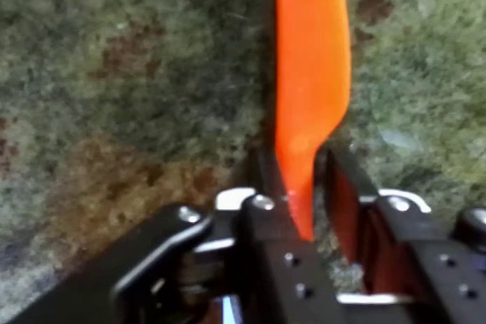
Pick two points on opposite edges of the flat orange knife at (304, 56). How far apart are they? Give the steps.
Real size: about 2.2 cm
Edges: (276, 57), (351, 55)
Size in the image = sqrt((351 - 276)^2 + (57 - 55)^2) = 75 px
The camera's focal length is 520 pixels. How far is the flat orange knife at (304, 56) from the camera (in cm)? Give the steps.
Depth = focal length * real size / size in the image = 520 * 2.2 / 75 = 15.3 cm
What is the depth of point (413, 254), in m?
0.100
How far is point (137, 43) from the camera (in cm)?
15.3
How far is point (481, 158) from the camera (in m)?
0.178
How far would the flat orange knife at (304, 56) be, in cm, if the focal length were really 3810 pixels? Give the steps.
Depth = focal length * real size / size in the image = 3810 * 2.2 / 75 = 111.8 cm
